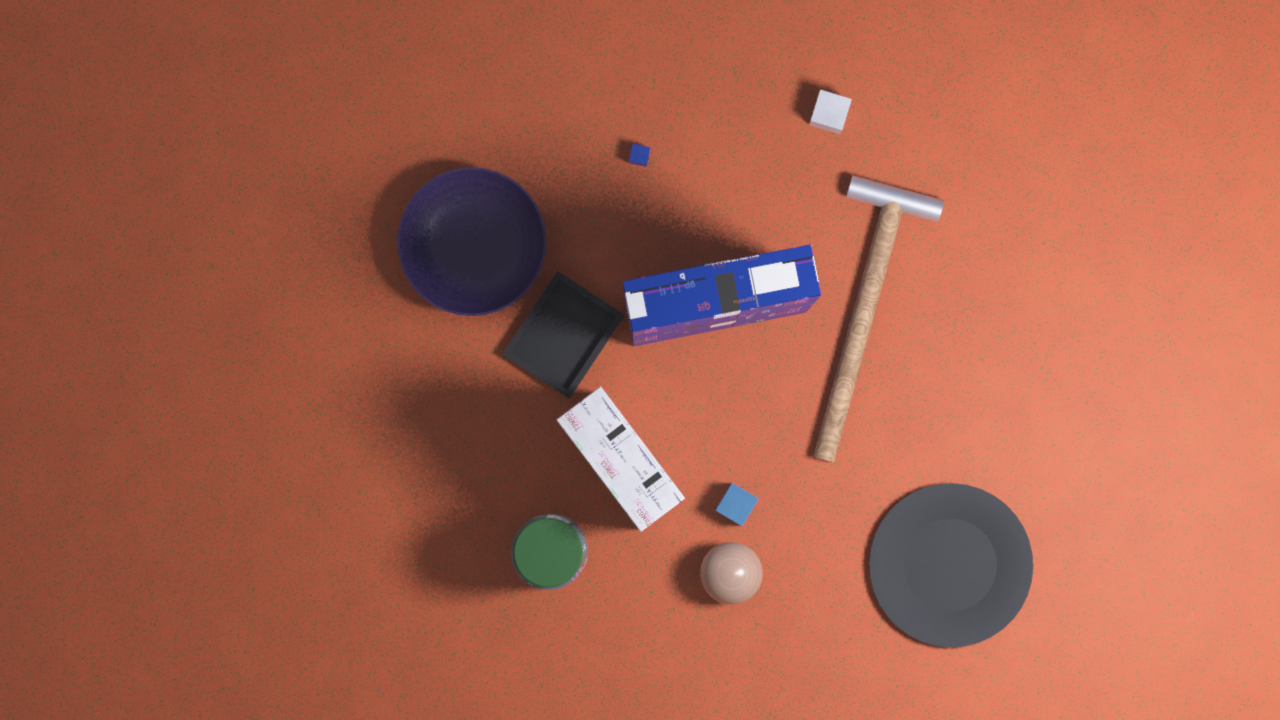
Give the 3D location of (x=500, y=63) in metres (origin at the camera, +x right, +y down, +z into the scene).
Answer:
(-0.163, -0.347, 3.401)

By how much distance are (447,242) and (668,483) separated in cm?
43.5

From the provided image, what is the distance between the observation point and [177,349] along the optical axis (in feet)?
11.11

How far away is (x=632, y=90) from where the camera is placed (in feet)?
11.15

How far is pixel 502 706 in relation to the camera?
3.37m

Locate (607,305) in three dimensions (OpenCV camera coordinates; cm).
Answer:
(-3.8, -6.3, 337.5)

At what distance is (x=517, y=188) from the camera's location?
336.1 cm

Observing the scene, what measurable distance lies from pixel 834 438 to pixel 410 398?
0.49 metres

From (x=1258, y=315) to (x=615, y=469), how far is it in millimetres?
798

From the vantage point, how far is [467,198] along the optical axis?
3.39m

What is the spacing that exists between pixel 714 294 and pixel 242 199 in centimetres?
63.4

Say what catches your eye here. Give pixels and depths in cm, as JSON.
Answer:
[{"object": "cube", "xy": [639, 155], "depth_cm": 337.5}]

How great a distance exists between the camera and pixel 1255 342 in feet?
11.10

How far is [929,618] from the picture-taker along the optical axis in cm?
336.1

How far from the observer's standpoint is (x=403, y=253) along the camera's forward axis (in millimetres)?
3359
